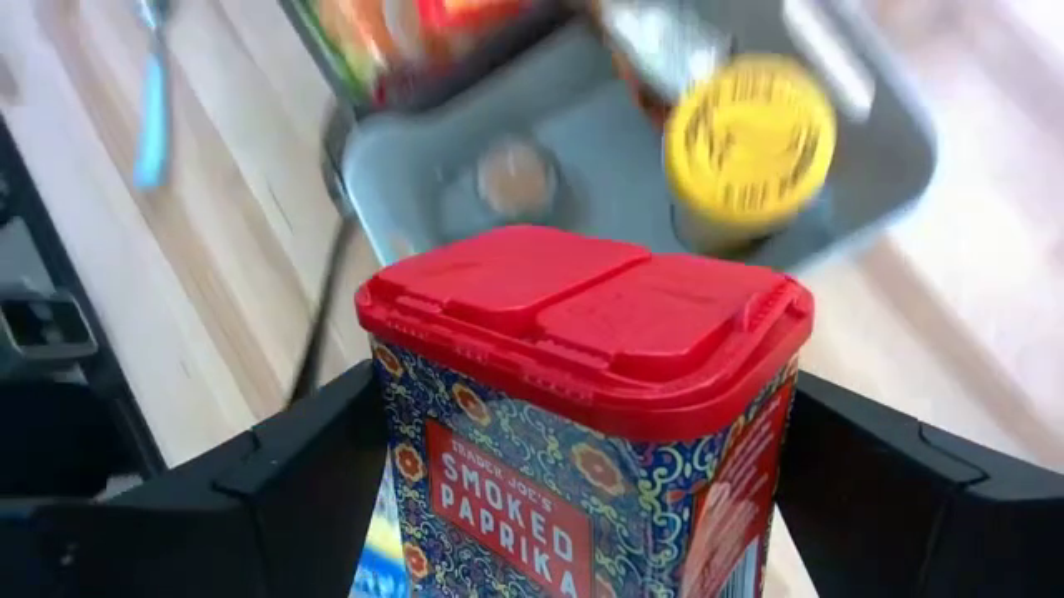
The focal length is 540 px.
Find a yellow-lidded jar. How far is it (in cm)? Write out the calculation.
Pixel: (752, 123)
Edge pixels: (677, 200), (825, 96)
Span in pixels = sqrt((825 - 677)^2 + (200 - 96)^2) = 181 px
Real span: about 5.1 cm
Distance = focal length * real span / span in pixels = 540 * 5.1 / 181 = 15.2 cm
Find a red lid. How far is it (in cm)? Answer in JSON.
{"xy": [637, 339], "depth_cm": 6.7}
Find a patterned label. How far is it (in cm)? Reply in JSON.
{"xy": [504, 509], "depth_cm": 8.2}
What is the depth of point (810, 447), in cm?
8.4
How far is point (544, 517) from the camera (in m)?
0.077
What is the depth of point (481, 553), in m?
0.089
